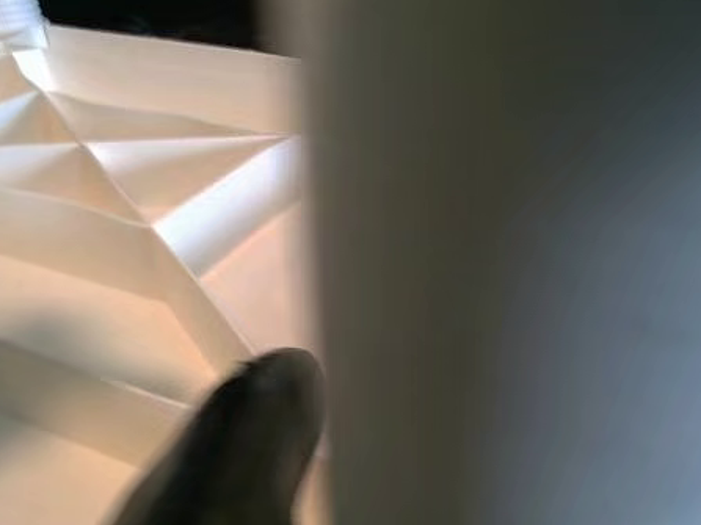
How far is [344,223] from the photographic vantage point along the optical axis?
0.069 metres

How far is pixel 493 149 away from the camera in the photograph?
0.198ft

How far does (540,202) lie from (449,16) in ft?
0.065

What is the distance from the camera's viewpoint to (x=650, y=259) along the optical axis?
0.056 meters

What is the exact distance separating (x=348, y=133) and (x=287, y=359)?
0.038 metres

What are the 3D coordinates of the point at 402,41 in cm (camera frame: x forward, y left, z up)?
(5.6, -0.5, 1.9)

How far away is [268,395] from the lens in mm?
80

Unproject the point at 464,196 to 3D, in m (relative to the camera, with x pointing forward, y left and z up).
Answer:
(0.061, -0.011, 0.006)

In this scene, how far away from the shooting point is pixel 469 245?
0.061m

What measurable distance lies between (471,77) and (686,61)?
1.8cm

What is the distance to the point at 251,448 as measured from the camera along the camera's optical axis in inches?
2.82

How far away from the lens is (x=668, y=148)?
54 millimetres

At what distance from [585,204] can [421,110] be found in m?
0.018

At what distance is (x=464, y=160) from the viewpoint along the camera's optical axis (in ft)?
0.199

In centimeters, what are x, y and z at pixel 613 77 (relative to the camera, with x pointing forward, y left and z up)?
(5.6, -2.4, 1.7)

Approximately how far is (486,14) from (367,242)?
0.025m

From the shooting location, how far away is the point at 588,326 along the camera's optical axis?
2.30 inches

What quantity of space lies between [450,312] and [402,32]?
0.087 feet
